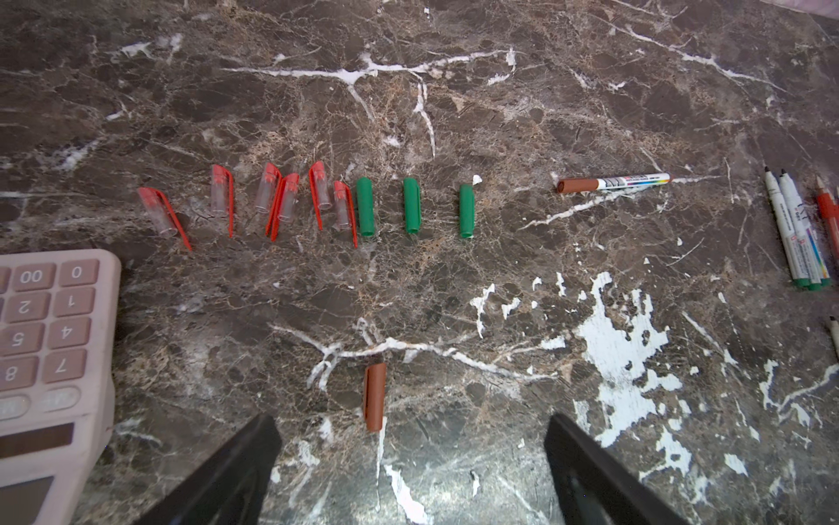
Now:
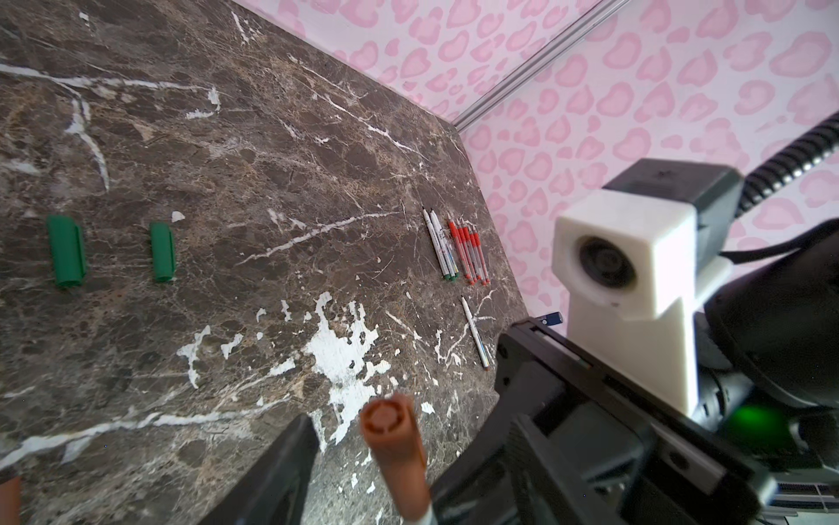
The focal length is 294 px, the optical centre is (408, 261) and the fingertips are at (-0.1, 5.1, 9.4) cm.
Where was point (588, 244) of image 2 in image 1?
out of view
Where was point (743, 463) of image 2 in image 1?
out of view
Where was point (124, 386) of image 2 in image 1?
[436, 319]
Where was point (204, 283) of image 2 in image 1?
[492, 243]
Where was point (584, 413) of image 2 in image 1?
out of view
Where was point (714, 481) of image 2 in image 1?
out of view
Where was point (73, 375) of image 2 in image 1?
[410, 300]
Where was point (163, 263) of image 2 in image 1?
[467, 221]
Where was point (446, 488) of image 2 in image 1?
out of view
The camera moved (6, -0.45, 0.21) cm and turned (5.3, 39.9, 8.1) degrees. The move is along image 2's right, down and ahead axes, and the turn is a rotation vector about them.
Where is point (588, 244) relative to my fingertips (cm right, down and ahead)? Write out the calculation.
In image 1: out of view, so can't triangulate
Depth ≈ 10.3 cm
Right of the camera = (x − centre x) × depth ÷ focal length = (588 − 408) × 10.3 ÷ 294 = 6.3 cm
Down from the camera = (y − centre y) × depth ÷ focal length = (244 − 261) × 10.3 ÷ 294 = -0.6 cm
From the fingertips = (right, down, depth) − fingertips = (6.3, -0.6, 10.3) − (-0.1, 5.1, 9.4) = (6.4, -5.7, 0.9) cm
Between the fingers? no
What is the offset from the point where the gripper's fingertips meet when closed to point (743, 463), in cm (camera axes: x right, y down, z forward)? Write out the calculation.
In image 1: out of view, so can't triangulate
Depth ≈ 9.7 cm
Right of the camera ≈ 11.1 cm
Down from the camera ≈ 6.2 cm
From the fingertips = (right, down, depth) − fingertips = (11.1, 6.2, 9.7) − (-0.1, 5.1, 9.4) = (11.2, 1.1, 0.3) cm
Between the fingers? no
